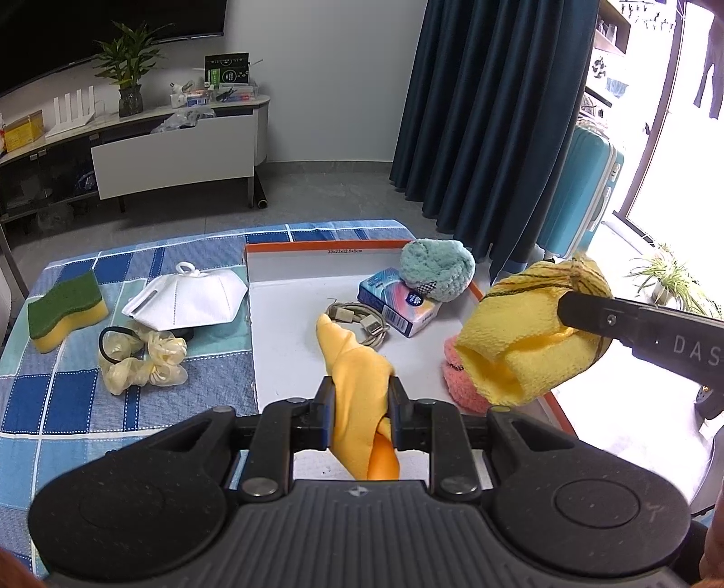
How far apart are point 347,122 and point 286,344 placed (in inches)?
60.46

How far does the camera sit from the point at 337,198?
4.805 feet

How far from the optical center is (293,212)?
4.309 feet

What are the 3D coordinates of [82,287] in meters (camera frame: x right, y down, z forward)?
(-0.311, -0.025, 0.284)

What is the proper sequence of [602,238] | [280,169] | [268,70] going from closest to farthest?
[268,70], [280,169], [602,238]

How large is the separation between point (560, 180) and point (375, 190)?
869 mm

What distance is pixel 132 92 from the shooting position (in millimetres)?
864

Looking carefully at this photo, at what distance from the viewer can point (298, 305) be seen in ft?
1.14

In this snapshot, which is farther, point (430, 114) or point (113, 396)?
point (430, 114)

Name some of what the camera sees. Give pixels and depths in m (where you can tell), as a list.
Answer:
- white face mask (188, 301): 0.277 m
- striped yellow terry cloth (521, 358): 0.159 m
- pale scrunchie (145, 362): 0.238 m
- tissue pack (398, 308): 0.331 m
- blue checked tablecloth (68, 398)
- coiled USB cable (358, 319)

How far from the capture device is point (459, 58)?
1070 millimetres

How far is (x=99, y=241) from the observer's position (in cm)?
101.1

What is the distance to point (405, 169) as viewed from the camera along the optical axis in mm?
1526

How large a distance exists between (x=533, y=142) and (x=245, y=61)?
45.41 inches

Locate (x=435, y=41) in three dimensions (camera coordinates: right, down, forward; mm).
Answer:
(326, -1176, 1115)

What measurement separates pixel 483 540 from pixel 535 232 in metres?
1.18

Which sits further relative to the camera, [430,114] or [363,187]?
[363,187]

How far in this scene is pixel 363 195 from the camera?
152.3 centimetres
